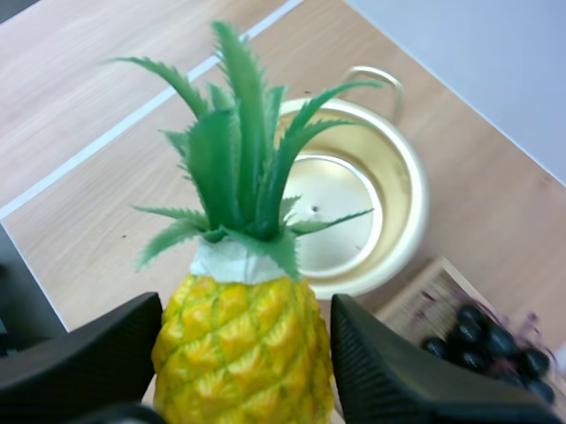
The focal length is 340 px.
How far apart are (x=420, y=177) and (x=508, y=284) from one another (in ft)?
0.465

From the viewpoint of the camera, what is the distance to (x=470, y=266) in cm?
31.0

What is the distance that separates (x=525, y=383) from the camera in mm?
238

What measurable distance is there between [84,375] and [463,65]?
1.287 ft

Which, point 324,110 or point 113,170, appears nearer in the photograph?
point 324,110

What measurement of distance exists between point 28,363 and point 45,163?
0.355 m

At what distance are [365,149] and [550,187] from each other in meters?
0.195

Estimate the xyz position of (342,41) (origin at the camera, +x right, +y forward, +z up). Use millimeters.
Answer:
(61, 375, 192)

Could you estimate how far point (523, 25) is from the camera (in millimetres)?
282

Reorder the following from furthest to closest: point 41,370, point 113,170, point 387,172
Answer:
point 113,170
point 387,172
point 41,370

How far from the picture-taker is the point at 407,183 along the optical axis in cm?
26.0

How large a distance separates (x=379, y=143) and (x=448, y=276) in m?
0.127

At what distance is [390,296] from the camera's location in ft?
1.005

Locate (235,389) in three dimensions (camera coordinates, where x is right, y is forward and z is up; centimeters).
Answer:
(-1.3, 8.7, -4.5)

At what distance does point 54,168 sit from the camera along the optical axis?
350mm

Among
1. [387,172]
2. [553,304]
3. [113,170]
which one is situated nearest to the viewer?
[387,172]

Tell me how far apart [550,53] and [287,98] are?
234mm

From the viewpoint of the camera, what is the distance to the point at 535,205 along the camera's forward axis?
0.322 meters

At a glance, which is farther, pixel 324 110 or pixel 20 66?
pixel 20 66

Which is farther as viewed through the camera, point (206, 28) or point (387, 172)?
point (206, 28)

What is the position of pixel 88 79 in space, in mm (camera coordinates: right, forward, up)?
(-219, 375, 150)

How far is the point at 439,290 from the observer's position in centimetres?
29.5

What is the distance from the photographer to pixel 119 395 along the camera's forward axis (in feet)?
0.302
